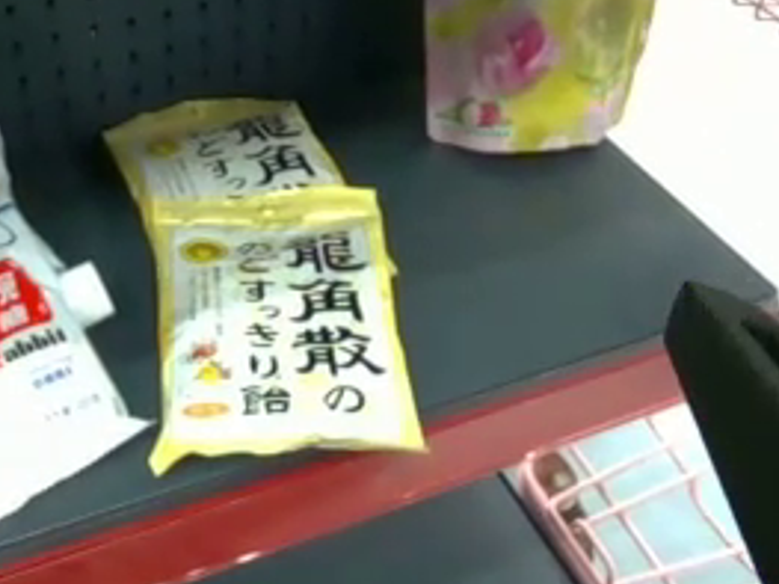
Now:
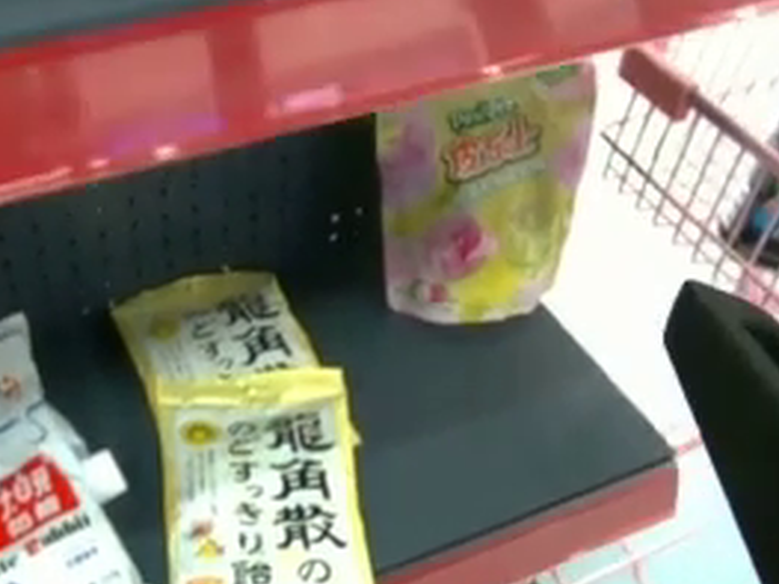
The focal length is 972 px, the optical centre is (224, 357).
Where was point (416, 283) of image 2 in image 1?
[462, 103]
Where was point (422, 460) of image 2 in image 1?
[471, 293]
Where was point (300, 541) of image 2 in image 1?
[326, 365]
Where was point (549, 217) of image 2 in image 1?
[623, 25]
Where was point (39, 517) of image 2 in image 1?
[3, 329]
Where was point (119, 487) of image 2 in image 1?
[105, 309]
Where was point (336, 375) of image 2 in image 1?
[368, 195]
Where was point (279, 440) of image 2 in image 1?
[301, 259]
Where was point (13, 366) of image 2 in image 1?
out of view
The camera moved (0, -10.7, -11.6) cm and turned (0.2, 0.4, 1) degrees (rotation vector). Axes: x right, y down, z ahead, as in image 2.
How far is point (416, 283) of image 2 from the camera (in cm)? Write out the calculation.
Match in image 1: (462, 103)
Lens distortion: small
Without the rotation = (462, 103) rotated by (-0.2, -0.4, -1) degrees = (450, 103)
Shift in y = 103 - 283 = -180 px
Pixels from centre = 103 - 357 = -254 px
Depth = (focal length * move down - pixels from centre * move ahead) / shift = (972 * (-10.7) - (-254) * (-11.6)) / (-180) = (-10400.4 - 2946.4) / (-180) = -13346.8 / (-180) = 74.1 cm
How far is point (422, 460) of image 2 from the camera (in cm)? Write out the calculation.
Match in image 1: (471, 293)
Lens distortion: small
Without the rotation = (471, 293) rotated by (-0.2, -0.4, -1) degrees = (463, 292)
Shift in y = 292 - 460 = -168 px
Pixels from centre = 292 - 357 = -65 px
Depth = (focal length * move down - pixels from centre * move ahead) / shift = (972 * (-10.7) - (-65) * (-11.6)) / (-168) = (-10400.4 - 754) / (-168) = -11154.4 / (-168) = 66.4 cm
